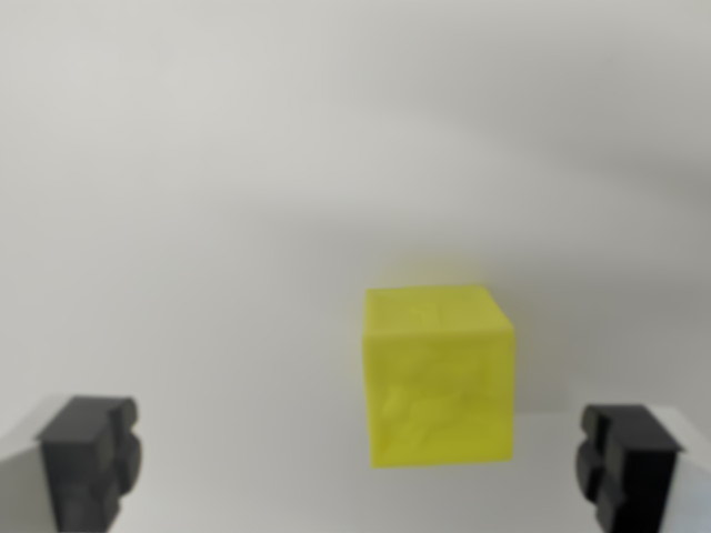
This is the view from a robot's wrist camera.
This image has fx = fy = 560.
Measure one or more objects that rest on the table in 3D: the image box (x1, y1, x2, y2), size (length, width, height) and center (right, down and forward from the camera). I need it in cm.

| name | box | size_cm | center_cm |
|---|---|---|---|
| yellow cube | [363, 285, 514, 466] | [5.4, 5.2, 5.4] | [3.1, 4.0, 22.7] |

